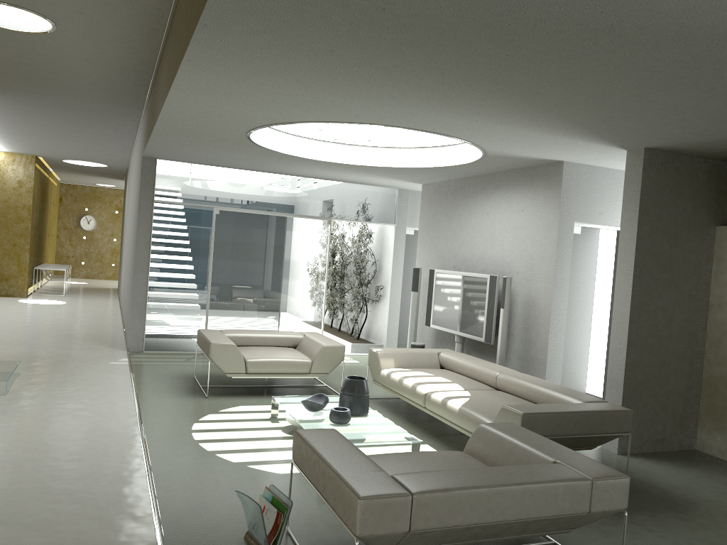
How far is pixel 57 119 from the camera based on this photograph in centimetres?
968

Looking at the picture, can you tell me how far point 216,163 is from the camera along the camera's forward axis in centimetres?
879

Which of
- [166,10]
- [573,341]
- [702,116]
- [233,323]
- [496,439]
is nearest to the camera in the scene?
[496,439]

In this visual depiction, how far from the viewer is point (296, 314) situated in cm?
956

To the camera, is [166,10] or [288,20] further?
[166,10]

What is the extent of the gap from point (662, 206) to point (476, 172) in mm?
2592

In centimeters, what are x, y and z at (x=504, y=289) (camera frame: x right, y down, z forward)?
(149, 18, 668)

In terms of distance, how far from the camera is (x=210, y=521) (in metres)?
3.58

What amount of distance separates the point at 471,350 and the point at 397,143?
2708 millimetres

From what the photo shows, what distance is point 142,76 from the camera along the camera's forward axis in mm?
6711

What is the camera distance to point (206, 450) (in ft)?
15.8

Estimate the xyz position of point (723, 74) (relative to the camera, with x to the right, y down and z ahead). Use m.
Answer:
(1.94, -1.07, 3.40)

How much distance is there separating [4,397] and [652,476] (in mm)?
5731

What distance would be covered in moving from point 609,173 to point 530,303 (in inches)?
63.1

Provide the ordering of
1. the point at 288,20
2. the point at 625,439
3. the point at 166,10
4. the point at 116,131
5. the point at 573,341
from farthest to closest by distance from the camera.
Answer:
1. the point at 116,131
2. the point at 573,341
3. the point at 625,439
4. the point at 166,10
5. the point at 288,20

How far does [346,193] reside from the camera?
9802 millimetres

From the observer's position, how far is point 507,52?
3.31 m

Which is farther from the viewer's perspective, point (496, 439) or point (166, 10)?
point (166, 10)

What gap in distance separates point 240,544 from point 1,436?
2.53 metres

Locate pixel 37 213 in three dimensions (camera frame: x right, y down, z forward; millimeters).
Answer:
(-8145, -1483, 15754)

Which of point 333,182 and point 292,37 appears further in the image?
point 333,182

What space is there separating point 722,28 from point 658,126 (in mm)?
1992

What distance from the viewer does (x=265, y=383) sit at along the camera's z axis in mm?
7168
